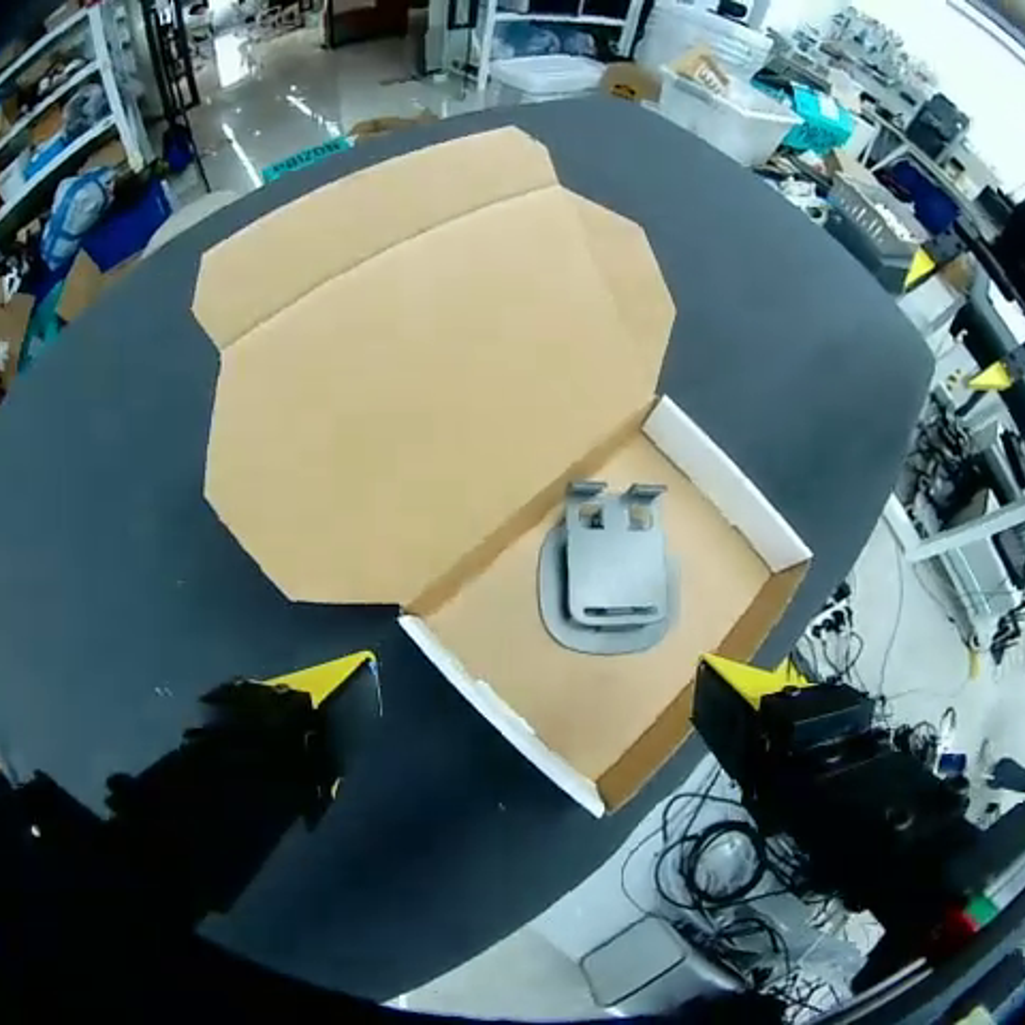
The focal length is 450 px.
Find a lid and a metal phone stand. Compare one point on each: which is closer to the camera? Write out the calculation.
Lid: pixel (432, 364), depth ≈ 18.5 cm
Metal phone stand: pixel (616, 579), depth ≈ 23.7 cm
Comparison: 18.5 < 23.7
Closer to the camera: lid
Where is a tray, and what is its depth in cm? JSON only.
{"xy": [707, 458], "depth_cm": 26.0}
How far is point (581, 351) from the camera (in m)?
0.226
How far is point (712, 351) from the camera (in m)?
0.332
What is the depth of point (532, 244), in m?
0.197
